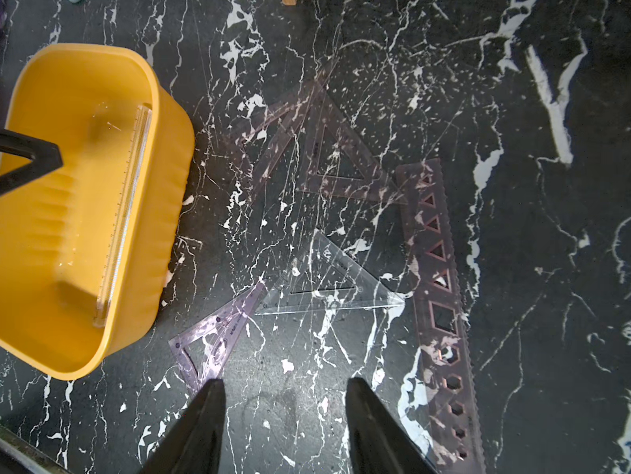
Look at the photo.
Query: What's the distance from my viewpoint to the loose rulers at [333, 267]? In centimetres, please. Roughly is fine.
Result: approx. 22 centimetres
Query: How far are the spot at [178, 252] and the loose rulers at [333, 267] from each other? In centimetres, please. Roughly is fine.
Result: approx. 15 centimetres
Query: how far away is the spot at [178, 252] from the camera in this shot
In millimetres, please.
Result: approx. 252 millimetres
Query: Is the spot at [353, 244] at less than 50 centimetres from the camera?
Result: yes
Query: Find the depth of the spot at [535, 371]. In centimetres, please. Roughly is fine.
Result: approx. 20 centimetres
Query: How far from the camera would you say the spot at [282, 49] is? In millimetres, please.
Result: approx. 244 millimetres
